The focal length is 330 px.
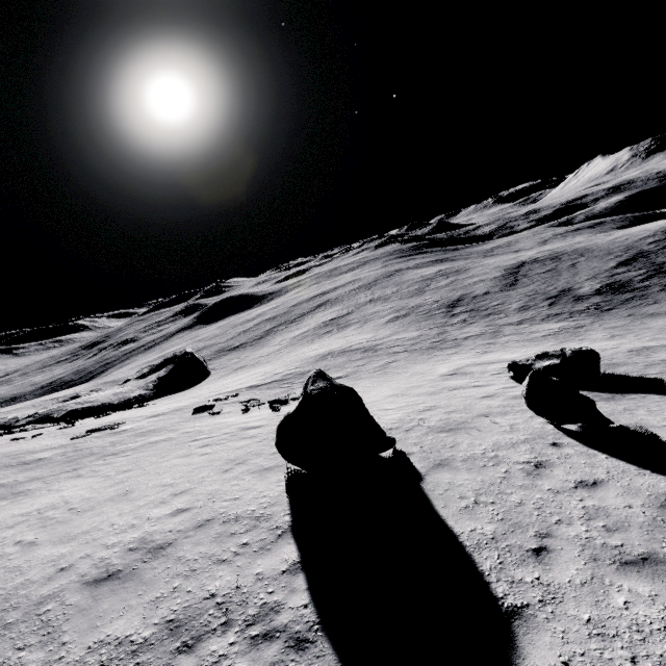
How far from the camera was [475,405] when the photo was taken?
13023mm

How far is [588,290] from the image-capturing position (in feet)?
113

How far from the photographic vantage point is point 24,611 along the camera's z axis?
6078 millimetres

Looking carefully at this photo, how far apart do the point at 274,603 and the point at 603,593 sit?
186 inches

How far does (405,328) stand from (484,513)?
3235 cm

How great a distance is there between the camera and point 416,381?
1898 centimetres

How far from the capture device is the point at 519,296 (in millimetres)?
38906

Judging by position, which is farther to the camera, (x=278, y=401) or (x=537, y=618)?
(x=278, y=401)

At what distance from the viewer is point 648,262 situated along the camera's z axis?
120ft

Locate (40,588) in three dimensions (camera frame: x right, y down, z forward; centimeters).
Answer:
(-579, 505, 658)

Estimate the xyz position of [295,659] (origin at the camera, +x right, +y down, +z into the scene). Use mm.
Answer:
(-502, 4309, 4398)

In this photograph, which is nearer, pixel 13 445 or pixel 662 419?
pixel 662 419

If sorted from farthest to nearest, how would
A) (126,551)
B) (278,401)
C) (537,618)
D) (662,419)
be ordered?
(278,401) → (662,419) → (126,551) → (537,618)

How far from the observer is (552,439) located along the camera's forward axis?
29.3ft

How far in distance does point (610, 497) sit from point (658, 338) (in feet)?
69.1

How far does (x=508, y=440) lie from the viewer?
30.2 ft

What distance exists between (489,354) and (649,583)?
19454 mm

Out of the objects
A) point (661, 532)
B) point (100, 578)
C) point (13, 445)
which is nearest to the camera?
point (661, 532)

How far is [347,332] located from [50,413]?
35970 millimetres

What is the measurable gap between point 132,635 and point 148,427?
15.8 m

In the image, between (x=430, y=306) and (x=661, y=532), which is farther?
(x=430, y=306)

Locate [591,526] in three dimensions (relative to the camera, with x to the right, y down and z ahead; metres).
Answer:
(4.40, 3.29, 5.67)

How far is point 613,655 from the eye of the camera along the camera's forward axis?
3.80 meters
